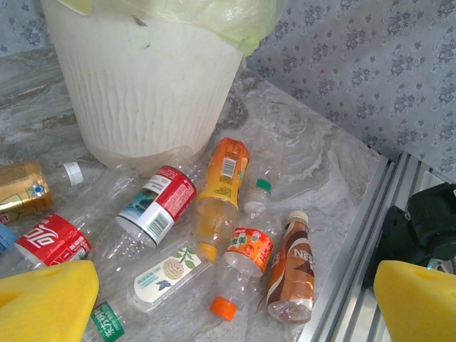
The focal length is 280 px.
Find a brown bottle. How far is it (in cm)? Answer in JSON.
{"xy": [292, 267], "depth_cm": 35.5}
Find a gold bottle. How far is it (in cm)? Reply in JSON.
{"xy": [21, 189], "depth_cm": 32.3}
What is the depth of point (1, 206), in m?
0.31
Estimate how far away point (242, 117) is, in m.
0.61
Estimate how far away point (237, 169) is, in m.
0.43
